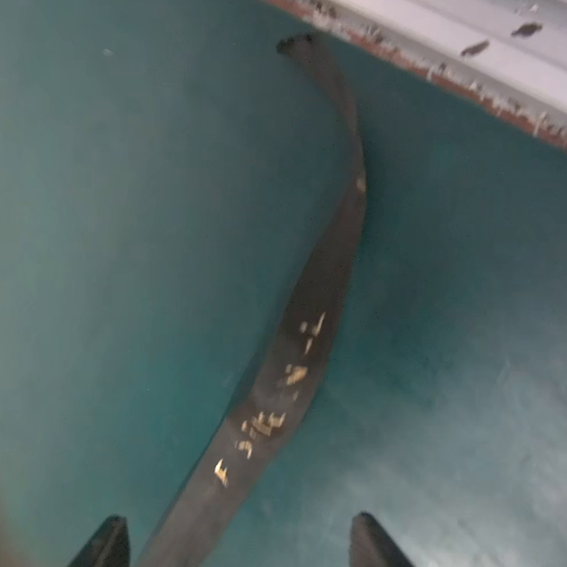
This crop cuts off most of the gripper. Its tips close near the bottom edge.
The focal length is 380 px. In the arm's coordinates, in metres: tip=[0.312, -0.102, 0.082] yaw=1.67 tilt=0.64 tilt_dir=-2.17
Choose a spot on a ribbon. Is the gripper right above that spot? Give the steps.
Ribbon: pixel (289, 373)
Going straight down, the gripper lands at: (310, 441)
Error right in the picture ≈ -0.009 m
Error up in the picture ≈ 0.025 m
Picture right, in the arm's axes = (cos(yaw), sin(yaw)) = (cos(1.67), sin(1.67)) = (-0.099, 0.995)
Picture up, in the arm's axes = (-sin(yaw), cos(yaw)) = (-0.995, -0.099)
Move = error right × picture right + error up × picture up = -0.009 × (-0.099, 0.995) + 0.025 × (-0.995, -0.099) = (-0.024, -0.011) m
Goal = tip + move = (0.312, -0.102) + (-0.024, -0.011) = (0.288, -0.113) m
Length of the move = √((-0.024)² + (-0.011)²) = 0.026 m
Lined up (within 0.02 m)? 0.026 ≥ 0.02, so no
